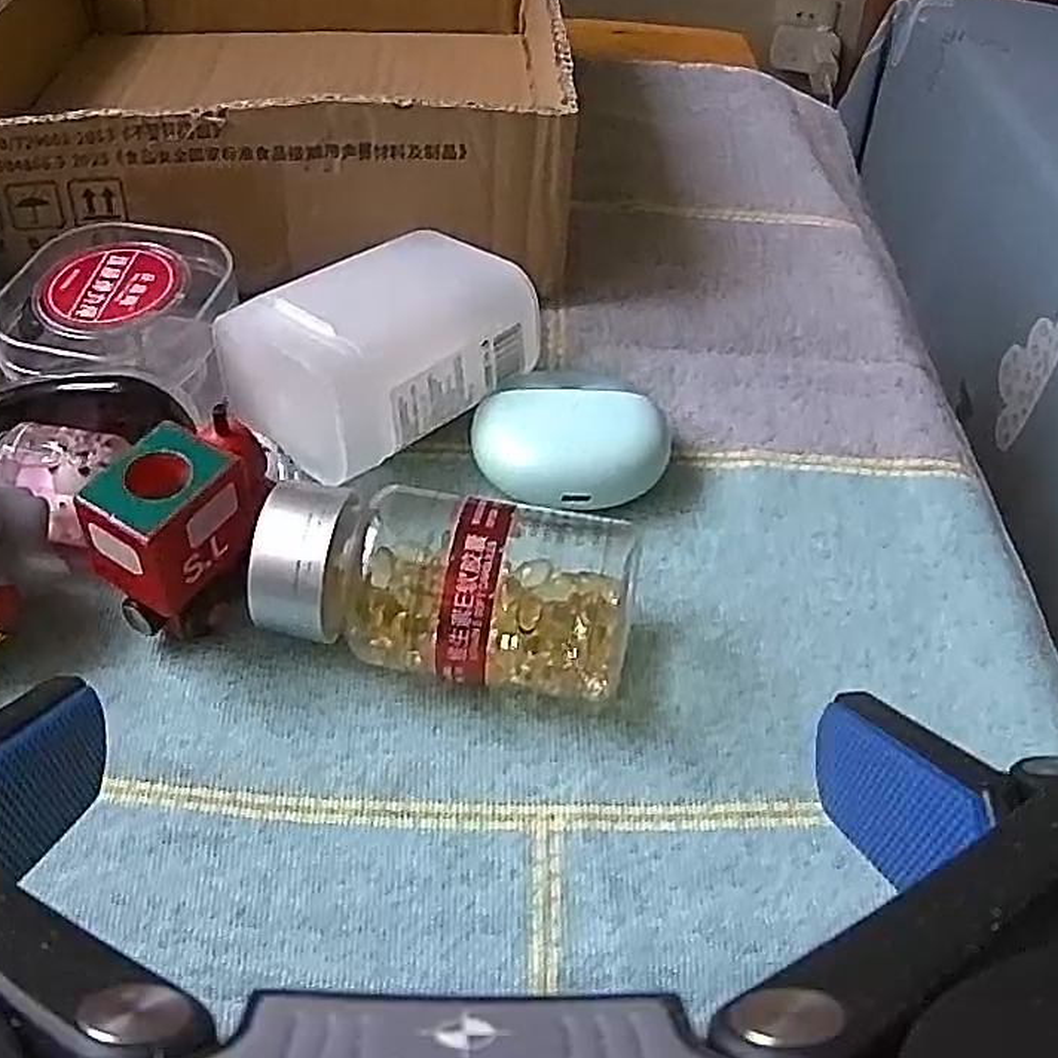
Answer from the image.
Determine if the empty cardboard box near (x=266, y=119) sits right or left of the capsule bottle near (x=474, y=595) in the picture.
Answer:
Left.
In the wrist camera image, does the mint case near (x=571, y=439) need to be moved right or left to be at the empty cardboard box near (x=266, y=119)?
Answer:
Left.
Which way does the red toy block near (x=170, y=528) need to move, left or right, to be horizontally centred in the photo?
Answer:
Right.
